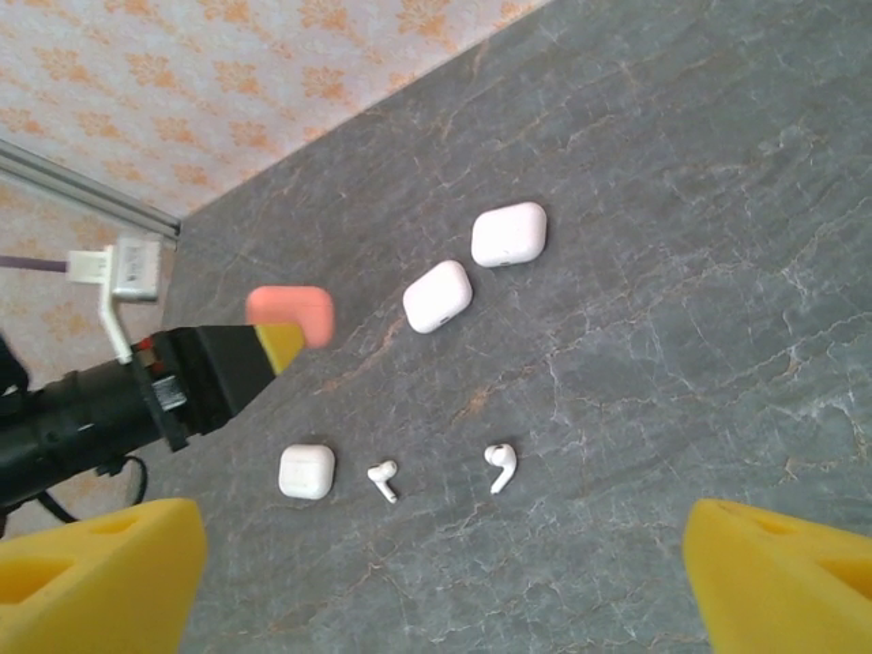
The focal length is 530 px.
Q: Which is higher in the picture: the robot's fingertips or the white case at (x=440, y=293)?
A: The white case at (x=440, y=293)
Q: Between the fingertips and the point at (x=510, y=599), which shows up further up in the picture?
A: The fingertips
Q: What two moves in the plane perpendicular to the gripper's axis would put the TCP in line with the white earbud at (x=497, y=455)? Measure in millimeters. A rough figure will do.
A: 37mm to the right / 159mm down
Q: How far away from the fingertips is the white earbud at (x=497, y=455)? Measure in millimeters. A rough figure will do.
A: 264mm
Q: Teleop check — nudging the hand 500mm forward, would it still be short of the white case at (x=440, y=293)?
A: No
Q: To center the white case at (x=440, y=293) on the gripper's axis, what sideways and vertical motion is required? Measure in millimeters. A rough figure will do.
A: 1mm to the left / 87mm down
